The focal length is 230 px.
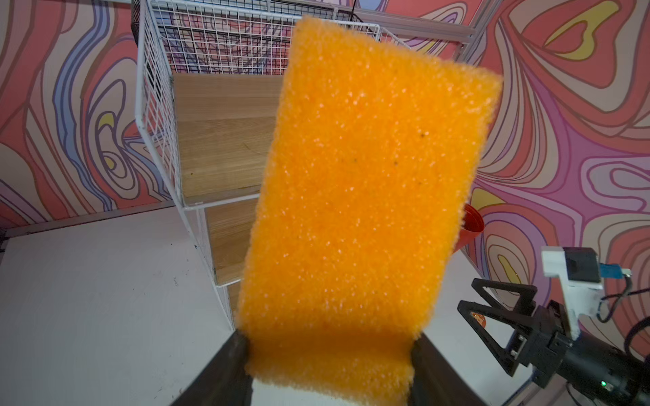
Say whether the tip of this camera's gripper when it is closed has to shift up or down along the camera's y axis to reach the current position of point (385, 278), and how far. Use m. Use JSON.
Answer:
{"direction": "up", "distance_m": 0.027}

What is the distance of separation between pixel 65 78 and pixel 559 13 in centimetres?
99.0

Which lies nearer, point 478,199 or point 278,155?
point 278,155

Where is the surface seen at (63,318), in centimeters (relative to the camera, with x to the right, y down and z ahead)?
(-51.6, 21.8, 44.5)

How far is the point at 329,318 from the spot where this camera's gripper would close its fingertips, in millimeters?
24

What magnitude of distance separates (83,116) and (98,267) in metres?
0.30

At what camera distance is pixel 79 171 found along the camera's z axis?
511 millimetres

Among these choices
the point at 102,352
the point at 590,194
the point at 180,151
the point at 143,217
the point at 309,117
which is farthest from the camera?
the point at 143,217

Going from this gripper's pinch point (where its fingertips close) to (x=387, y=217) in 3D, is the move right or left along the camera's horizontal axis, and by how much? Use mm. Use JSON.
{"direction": "right", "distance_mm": 20}

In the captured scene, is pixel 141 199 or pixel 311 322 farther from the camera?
pixel 141 199

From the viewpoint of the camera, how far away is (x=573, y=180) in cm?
52.1

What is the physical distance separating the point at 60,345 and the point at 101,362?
8.2 cm

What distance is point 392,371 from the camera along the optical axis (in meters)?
0.08

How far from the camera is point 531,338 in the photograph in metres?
0.25

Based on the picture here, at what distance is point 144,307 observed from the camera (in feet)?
1.58

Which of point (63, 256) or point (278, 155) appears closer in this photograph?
point (278, 155)

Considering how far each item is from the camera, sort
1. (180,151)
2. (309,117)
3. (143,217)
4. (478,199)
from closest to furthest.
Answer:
(309,117)
(180,151)
(143,217)
(478,199)

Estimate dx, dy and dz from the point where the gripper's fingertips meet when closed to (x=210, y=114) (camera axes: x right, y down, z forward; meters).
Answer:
(-0.126, -0.137, 0.153)

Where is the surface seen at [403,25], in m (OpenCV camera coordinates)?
(0.180, -0.387, 0.541)

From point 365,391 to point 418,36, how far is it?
27.89 inches

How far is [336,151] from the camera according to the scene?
0.230ft

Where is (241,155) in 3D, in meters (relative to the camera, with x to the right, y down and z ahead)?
(-0.083, -0.040, 0.221)

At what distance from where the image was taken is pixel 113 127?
0.48 metres

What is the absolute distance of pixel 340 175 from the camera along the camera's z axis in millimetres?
71

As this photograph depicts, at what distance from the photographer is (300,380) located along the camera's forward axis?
77 millimetres

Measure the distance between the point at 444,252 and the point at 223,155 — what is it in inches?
8.04

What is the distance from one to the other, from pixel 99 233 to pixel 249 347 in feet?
2.33
